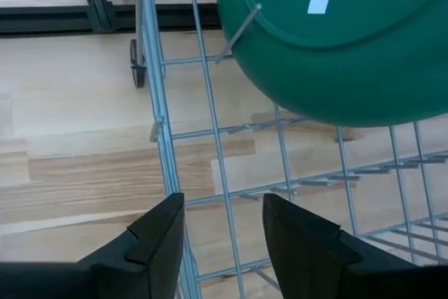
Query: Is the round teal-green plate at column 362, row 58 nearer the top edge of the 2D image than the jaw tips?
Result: Yes
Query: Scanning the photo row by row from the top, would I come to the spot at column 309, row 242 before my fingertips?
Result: No
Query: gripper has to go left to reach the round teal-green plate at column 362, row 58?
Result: No
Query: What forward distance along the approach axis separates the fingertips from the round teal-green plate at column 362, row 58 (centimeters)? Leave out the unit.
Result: 7.1
